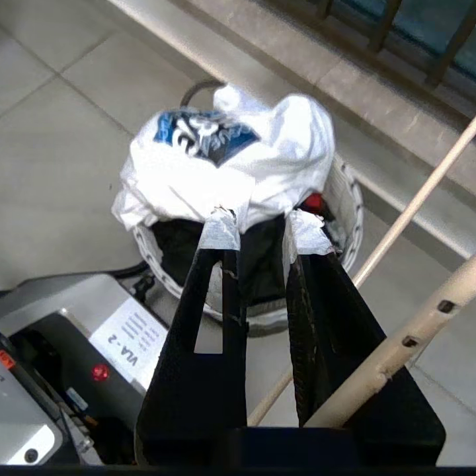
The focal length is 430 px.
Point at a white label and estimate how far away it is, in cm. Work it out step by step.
Pixel: (127, 338)
Endpoints: (114, 366), (158, 322)
Size in pixels = √((158 − 114)² + (366 − 322)²) = 62 px
Physical size ≈ 9.6 cm
Distance from the camera = focal length × physical size / size in pixels = 430 × 9.6 / 62 = 66.6 cm
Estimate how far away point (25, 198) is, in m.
1.072
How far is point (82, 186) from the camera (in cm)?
108.6
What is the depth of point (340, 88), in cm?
85.0
